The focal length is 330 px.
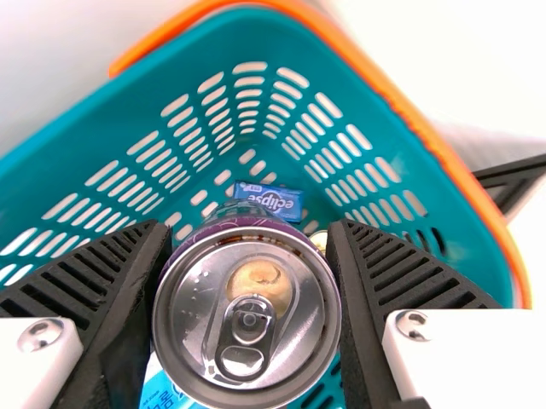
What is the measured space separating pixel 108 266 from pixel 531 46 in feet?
1.072

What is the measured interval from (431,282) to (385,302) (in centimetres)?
1.3

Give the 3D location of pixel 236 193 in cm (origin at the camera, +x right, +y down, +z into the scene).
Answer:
(-3.8, -0.6, 35.1)

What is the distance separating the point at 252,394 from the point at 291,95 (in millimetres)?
228

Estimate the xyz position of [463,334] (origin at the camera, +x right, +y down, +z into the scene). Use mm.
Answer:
(38, 27, 65)

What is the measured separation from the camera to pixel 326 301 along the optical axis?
0.323ft

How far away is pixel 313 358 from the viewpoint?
9.8 centimetres

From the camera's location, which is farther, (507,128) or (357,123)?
(507,128)

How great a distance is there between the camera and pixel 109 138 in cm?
19.4

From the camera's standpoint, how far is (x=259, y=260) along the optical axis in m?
0.098

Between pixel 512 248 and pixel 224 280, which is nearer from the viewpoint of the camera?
pixel 224 280

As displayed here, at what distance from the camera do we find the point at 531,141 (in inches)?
12.30

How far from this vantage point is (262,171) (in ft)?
1.253

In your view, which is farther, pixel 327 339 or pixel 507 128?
pixel 507 128

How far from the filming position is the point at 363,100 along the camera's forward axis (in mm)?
222

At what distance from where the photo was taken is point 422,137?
0.213m

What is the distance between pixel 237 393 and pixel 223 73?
20.0cm

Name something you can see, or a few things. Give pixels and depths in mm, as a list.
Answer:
- basket (128,103): 182 mm
